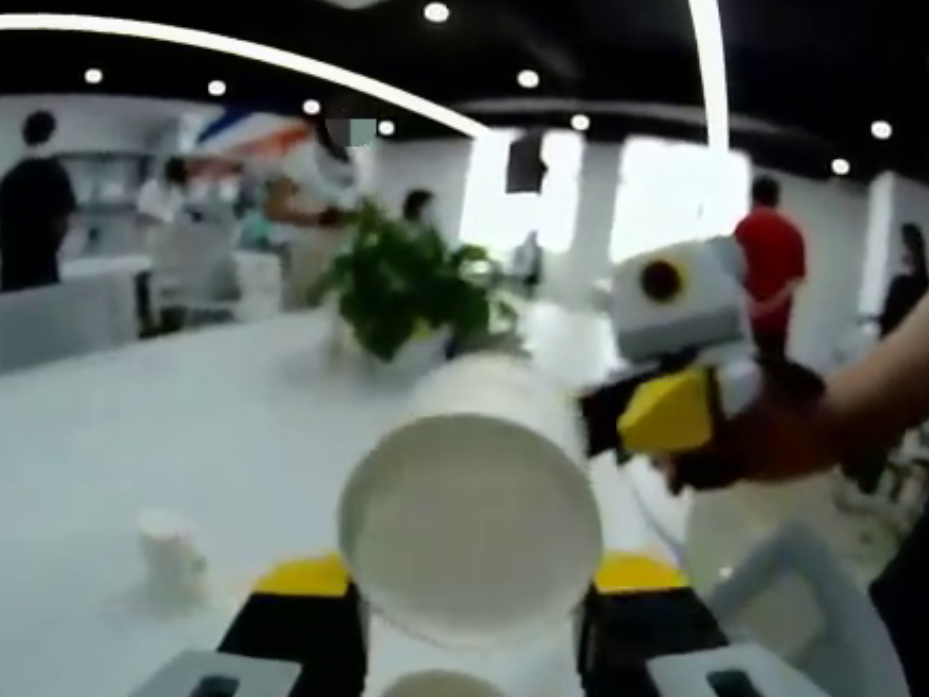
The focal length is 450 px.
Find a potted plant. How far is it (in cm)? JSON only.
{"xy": [404, 285], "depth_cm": 77.2}
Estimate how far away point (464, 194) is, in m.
6.000
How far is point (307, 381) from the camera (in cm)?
86.4
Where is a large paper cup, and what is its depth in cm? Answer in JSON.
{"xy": [477, 581], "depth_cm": 8.5}
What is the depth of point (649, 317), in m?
0.242
